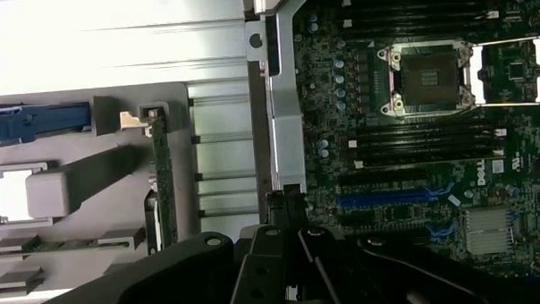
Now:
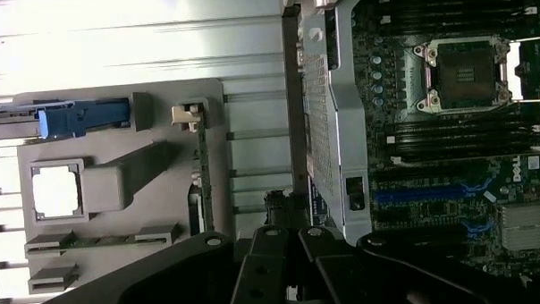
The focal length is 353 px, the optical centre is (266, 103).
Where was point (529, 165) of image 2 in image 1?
[493, 169]
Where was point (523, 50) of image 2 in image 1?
[486, 54]
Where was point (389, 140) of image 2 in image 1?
[351, 144]
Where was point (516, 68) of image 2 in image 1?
[479, 72]
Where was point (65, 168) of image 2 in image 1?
[29, 172]
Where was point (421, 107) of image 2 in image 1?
[385, 111]
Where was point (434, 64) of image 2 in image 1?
[397, 68]
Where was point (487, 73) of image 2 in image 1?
[451, 77]
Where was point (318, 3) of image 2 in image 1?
[258, 9]
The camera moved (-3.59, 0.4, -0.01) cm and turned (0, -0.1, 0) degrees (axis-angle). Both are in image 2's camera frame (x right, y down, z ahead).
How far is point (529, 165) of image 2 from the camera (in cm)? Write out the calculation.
In image 1: (493, 169)
Lens distortion: small
With the camera's turn undone = (493, 169) rotated by (0, 0.1, 0) degrees = (494, 169)
Parallax in x = 494 - 529 = -35 px
Pixels from centre = 494 - 266 = 228 px
Depth = (focal length · move right - pixels from centre · move ahead) / parallax = (353 · (-3.59) - 228 · (-0.01)) / (-35) = (-1267.27 - (-2.28)) / (-35) = -1264.99 / (-35) = 36.1 cm
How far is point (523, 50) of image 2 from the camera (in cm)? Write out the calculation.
In image 1: (486, 54)
Lens distortion: small
With the camera's turn undone = (486, 54) rotated by (0, 0.1, 0) degrees = (487, 54)
Parallax in x = 487 - 523 = -36 px
Pixels from centre = 487 - 266 = 221 px
Depth = (focal length · move right - pixels from centre · move ahead) / parallax = (353 · (-3.59) - 221 · (-0.01)) / (-36) = (-1267.27 - (-2.21)) / (-36) = -1265.06 / (-36) = 35.1 cm
